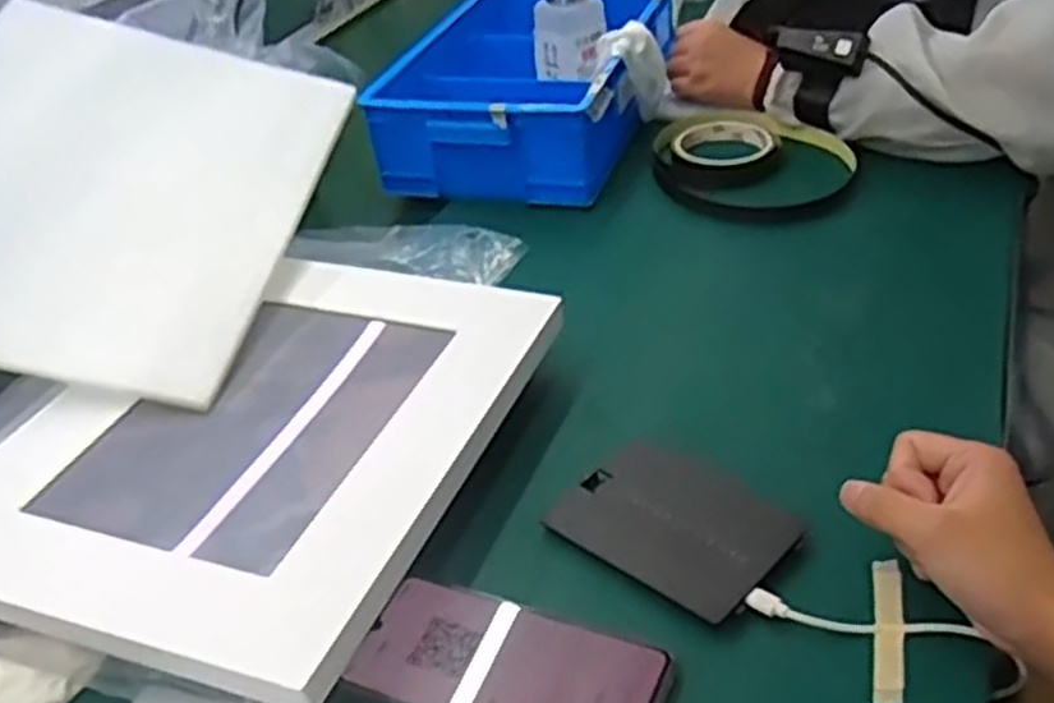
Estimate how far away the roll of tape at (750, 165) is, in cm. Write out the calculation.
Edge pixels: (653, 152), (858, 173)
Actual size: about 17.4 cm
Size in pixels = sqrt((858 - 653)^2 + (173 - 152)^2) = 206 px
Focal length: about 950 px
Distance from the camera = focal length * actual size / size in pixels = 950 * 17.4 / 206 = 80.2 cm
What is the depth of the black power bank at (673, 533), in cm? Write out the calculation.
Edge pixels: (589, 474), (766, 576)
Actual size: about 10.9 cm
Size in pixels = sqrt((766 - 589)^2 + (576 - 474)^2) = 204 px
Distance from the camera = focal length * actual size / size in pixels = 950 * 10.9 / 204 = 50.8 cm
